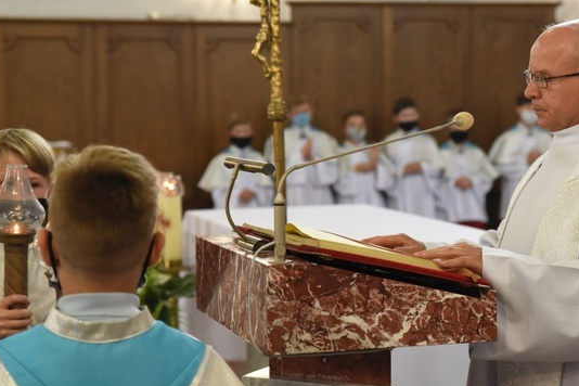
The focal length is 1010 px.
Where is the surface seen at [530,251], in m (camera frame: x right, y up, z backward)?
(0.71, -0.17, -2.96)

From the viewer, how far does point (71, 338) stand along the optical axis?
174cm

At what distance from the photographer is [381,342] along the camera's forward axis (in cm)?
206

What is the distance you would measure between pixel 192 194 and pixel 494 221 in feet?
12.2

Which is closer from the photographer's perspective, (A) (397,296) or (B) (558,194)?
(A) (397,296)

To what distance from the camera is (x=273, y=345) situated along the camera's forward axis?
198 cm

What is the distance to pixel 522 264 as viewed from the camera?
2.38 meters

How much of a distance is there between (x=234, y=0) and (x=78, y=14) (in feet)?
5.63

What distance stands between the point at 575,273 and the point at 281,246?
80 centimetres

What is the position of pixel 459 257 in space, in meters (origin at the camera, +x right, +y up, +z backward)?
(0.38, -0.15, -2.29)

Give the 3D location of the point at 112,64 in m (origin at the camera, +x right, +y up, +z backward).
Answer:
(-1.92, 1.39, -11.00)

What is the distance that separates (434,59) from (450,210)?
1798 mm

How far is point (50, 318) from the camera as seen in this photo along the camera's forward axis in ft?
5.79

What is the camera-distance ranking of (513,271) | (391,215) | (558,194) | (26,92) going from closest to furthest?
(513,271) < (558,194) < (391,215) < (26,92)

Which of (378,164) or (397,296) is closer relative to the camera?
(397,296)

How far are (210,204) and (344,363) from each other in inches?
360

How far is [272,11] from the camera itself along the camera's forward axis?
99.8 inches

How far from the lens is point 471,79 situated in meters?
11.9

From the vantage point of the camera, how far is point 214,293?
2.39 meters

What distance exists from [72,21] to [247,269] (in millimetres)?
9212

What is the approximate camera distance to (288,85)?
454 inches

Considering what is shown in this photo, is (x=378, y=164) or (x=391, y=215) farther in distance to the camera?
(x=378, y=164)

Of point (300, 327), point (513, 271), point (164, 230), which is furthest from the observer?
point (164, 230)
